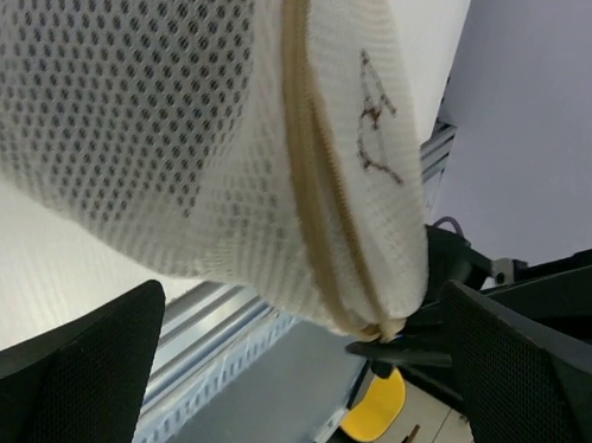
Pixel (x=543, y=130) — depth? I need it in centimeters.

63.6cm

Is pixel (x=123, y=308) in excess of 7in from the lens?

no

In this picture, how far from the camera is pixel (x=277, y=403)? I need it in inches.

22.4in

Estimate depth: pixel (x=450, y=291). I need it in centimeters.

13.9cm

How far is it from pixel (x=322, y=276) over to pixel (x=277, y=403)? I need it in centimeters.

50.0cm

